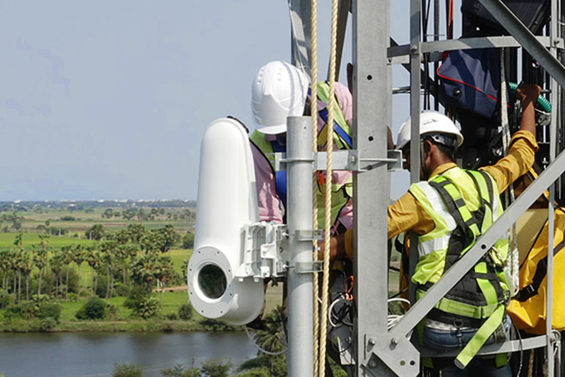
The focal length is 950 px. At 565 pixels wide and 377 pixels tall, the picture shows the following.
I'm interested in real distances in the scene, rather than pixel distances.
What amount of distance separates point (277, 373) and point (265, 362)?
460 cm

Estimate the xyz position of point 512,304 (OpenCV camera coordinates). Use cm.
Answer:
(126, 64, 514)

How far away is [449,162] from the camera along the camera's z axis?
5179 mm

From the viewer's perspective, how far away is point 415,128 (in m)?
4.94

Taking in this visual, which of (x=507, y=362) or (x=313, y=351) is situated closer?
(x=313, y=351)

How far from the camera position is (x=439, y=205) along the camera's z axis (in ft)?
15.8

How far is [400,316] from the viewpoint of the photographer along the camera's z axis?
190 inches

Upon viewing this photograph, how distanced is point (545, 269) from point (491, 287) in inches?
22.1

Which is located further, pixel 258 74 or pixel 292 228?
pixel 258 74

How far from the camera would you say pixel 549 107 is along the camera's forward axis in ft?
18.3

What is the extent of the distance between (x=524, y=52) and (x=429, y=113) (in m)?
0.99

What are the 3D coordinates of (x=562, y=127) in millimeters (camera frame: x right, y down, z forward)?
(1498, -326, 5010)

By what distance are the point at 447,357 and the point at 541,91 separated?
1680 mm

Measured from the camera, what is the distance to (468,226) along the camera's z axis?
4.84 metres

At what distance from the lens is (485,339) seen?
4.79m

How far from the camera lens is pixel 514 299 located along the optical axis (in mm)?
5178

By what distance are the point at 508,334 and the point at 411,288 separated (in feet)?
2.02

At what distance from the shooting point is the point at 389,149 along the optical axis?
5037mm

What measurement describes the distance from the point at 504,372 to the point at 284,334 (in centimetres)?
126

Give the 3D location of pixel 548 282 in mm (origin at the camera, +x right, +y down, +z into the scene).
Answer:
(1403, 495, 4919)

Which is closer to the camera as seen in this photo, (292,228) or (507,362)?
(292,228)
